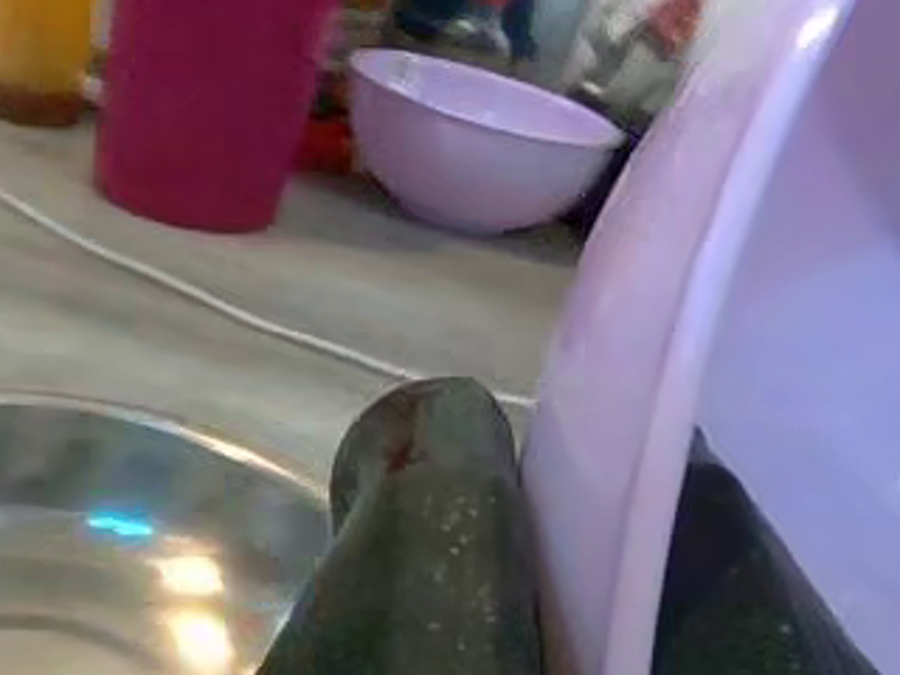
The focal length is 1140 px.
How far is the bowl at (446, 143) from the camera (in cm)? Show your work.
Real size ≈ 12.4 cm
Edges: (353, 115), (590, 186)
Size in pixels = √((590 − 353)² + (186 − 115)²) = 247 px
Distance from the camera = focal length × real size ÷ size in pixels = 1140 × 12.4 ÷ 247 = 57.2 cm
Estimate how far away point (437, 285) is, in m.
0.504
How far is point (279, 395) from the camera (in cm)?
37.2
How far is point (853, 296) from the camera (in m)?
0.121
